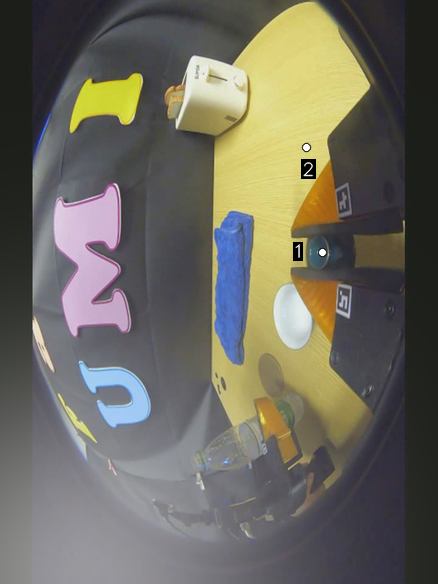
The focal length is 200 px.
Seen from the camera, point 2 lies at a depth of 18.2cm.
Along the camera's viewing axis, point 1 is 9.9cm out.
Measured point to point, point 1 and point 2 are 19.8cm apart.
